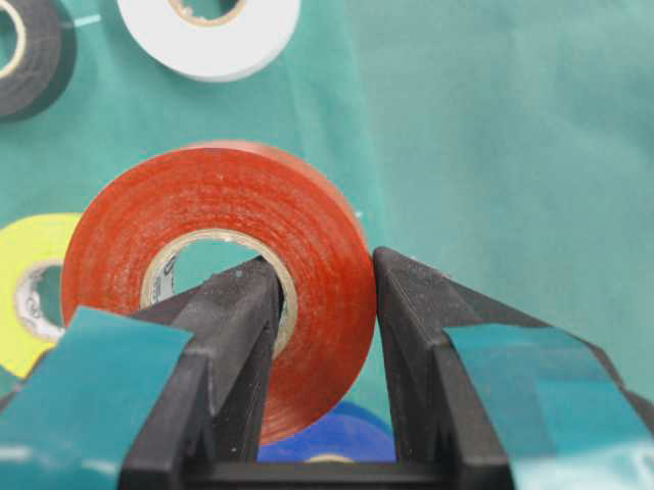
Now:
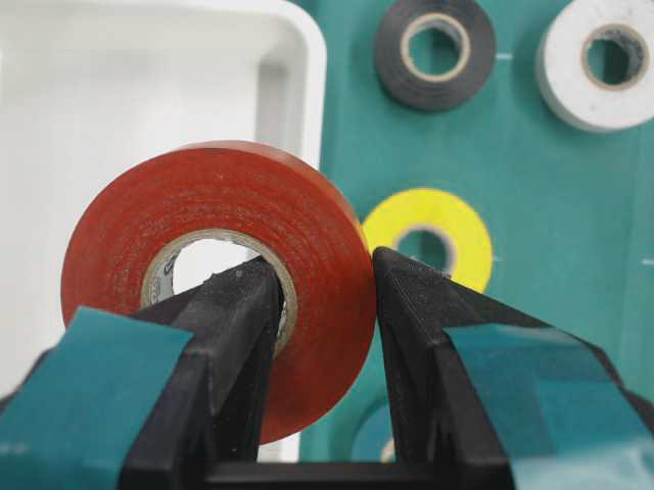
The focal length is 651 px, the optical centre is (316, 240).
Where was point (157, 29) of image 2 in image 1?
out of view
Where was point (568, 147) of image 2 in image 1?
[205, 109]
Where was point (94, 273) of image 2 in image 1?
moved
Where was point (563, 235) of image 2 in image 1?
hidden
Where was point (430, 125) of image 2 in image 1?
[29, 132]
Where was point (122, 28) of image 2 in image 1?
out of view
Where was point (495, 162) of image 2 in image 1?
[122, 155]
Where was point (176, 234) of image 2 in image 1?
moved
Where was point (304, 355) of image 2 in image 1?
moved
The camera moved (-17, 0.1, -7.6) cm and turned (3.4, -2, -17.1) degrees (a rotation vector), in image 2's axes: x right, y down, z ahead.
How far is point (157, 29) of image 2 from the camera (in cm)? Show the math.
Match in image 1: out of view, so can't triangulate
Depth ≈ 37.2 cm
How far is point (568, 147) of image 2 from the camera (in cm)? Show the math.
Match in image 1: (205, 109)
Lens distortion: small
With the camera's turn undone = (205, 109) rotated by (-3.4, 2, 17.1) degrees = (266, 126)
Parallax in x = 266 - 568 = -302 px
Pixels from centre = 266 - 316 = -50 px
Depth = (focal length × move right - pixels from centre × move ahead) / parallax = (651 × (-17) - (-50) × (-7.6)) / (-302) = (-11067 - 380) / (-302) = -11447 / (-302) = 37.9 cm
